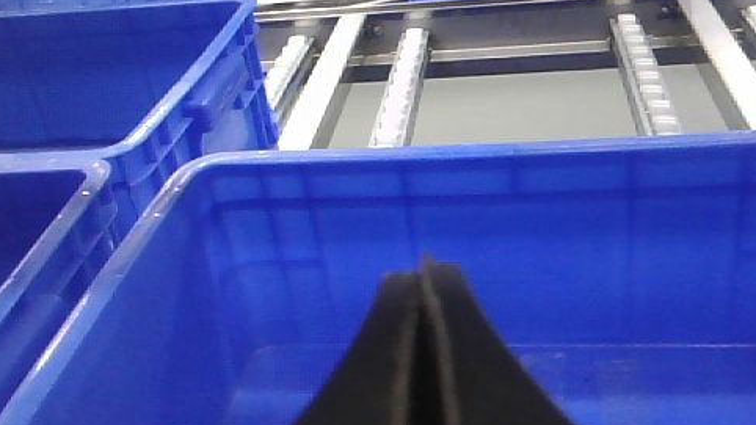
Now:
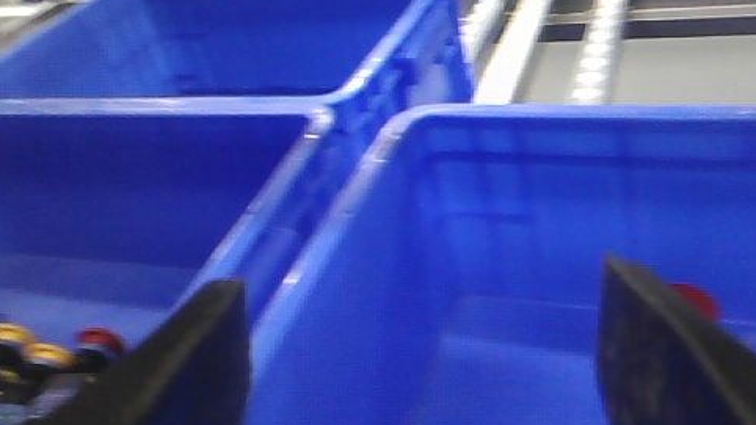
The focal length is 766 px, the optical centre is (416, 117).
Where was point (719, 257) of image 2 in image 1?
[496, 286]
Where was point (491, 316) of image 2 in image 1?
[288, 364]
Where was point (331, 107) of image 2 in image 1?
[109, 161]
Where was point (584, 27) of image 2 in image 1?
[387, 68]
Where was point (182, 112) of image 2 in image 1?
out of view
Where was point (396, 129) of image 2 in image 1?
[176, 181]
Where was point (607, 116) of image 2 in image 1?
[387, 158]
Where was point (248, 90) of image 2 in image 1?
[32, 143]
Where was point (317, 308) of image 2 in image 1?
[79, 379]
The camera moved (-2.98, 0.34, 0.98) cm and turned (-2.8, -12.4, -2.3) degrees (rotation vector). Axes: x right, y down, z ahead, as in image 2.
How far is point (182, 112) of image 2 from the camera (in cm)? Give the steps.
In image 1: out of view, so can't triangulate
Depth ≈ 55.8 cm
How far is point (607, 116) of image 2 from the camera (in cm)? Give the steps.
In image 1: (387, 158)
Lens distortion: small
With the camera's turn undone = (387, 158) rotated by (2.8, 12.4, 2.3) degrees = (553, 123)
Disparity in x = 553 − 607 = -54 px
Pixels from centre = 553 − 416 = 137 px
Depth = (focal length × move right − pixels from centre × move ahead) / disparity = (766 × (-2.98) − 137 × 0.98) / (-54) = (-2282.68 − 134.26) / (-54) = -2416.94 / (-54) = 44.8 cm
